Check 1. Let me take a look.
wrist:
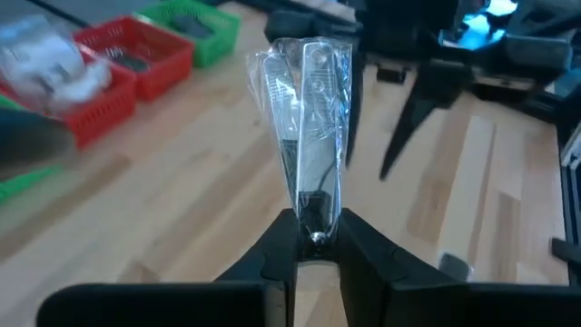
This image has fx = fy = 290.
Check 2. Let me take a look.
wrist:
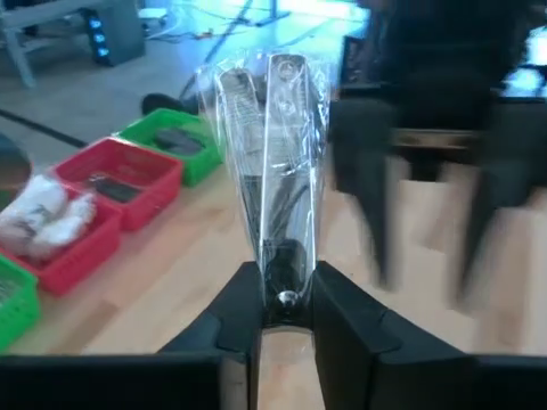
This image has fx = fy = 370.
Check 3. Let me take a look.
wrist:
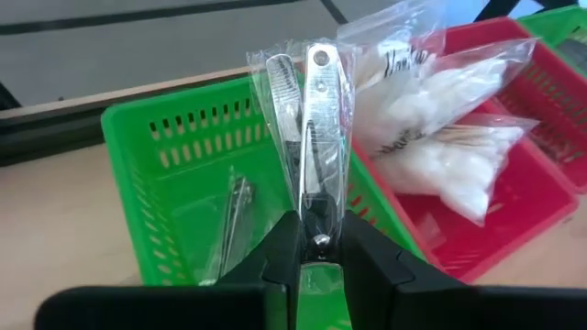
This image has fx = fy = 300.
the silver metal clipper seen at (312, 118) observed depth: 10.3cm.
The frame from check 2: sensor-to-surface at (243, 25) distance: 414.6cm.
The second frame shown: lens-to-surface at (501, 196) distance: 14.0cm.
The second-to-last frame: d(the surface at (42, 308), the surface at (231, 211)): 24.9cm.
